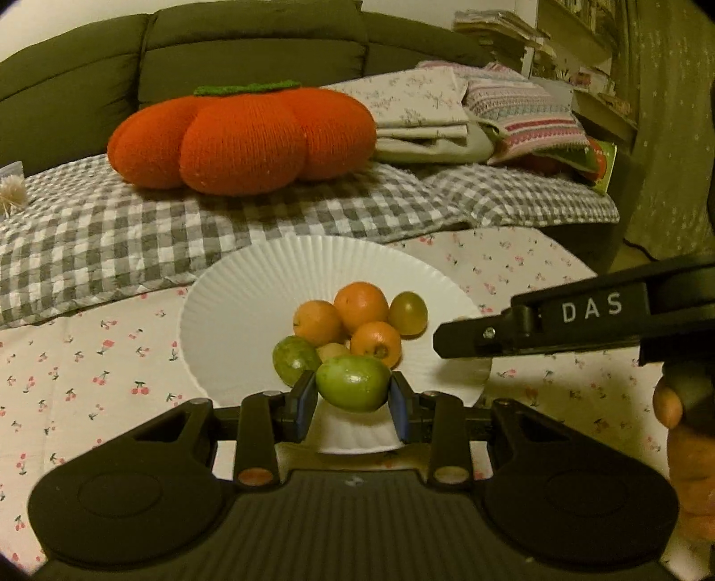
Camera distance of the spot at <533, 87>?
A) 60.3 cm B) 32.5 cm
A
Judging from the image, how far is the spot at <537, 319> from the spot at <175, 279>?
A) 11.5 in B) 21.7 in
A
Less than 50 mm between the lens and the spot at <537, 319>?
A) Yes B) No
B
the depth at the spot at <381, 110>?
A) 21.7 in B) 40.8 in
A
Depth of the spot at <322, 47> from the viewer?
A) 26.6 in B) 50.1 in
A
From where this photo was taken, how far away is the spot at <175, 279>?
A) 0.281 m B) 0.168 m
A
